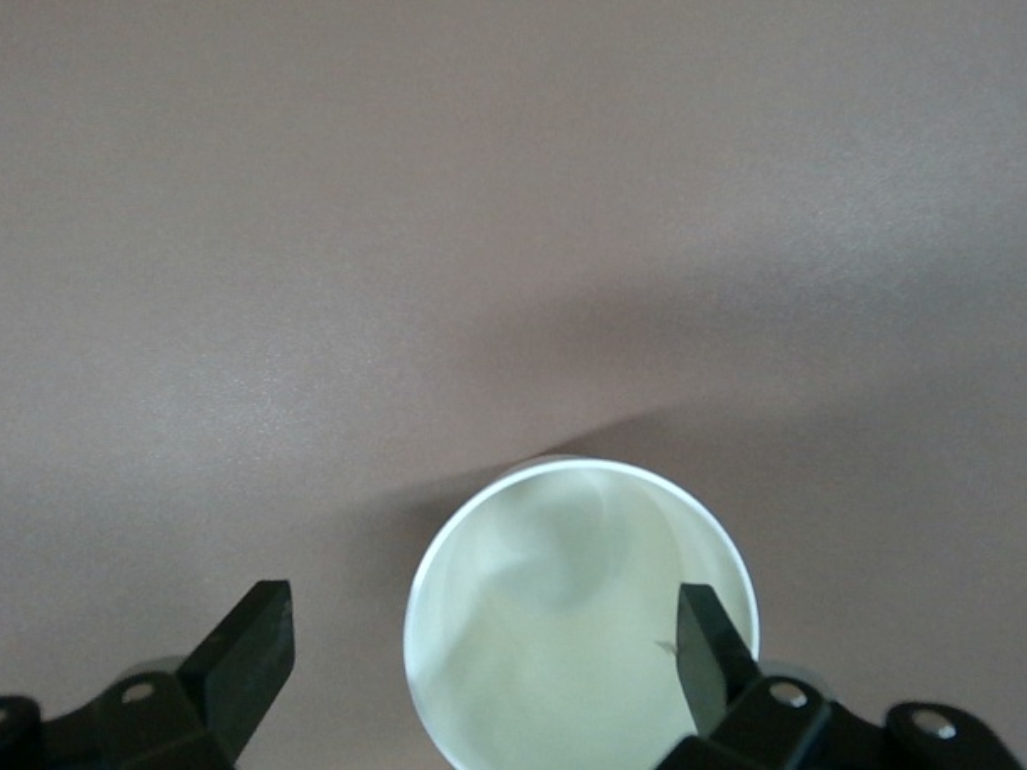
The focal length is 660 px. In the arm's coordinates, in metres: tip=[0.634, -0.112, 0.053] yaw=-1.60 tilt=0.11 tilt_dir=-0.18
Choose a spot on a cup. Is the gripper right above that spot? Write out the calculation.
Cup: at (541, 625)
Spot straight below the gripper: (492, 564)
Offset right in the picture ≈ 0.016 m
Offset up in the picture ≈ -0.019 m
Picture right, in the arm's axes = (cos(yaw), sin(yaw)) = (cos(-1.60), sin(-1.60)) = (-0.029, -1.000)
Picture up, in the arm's axes = (-sin(yaw), cos(yaw)) = (1.000, -0.029)
Move = offset right × picture right + offset up × picture up = 0.016 × (-0.029, -1.000) + (-0.019) × (1.000, -0.029) = (-0.019, -0.015) m
New position = tip + move = (0.634, -0.112) + (-0.019, -0.015) = (0.615, -0.127) m
Length of the move = √((-0.019)² + (-0.015)²) = 0.024 m
Lined up (within 0.02 m)? 0.024 ≥ 0.02, so no
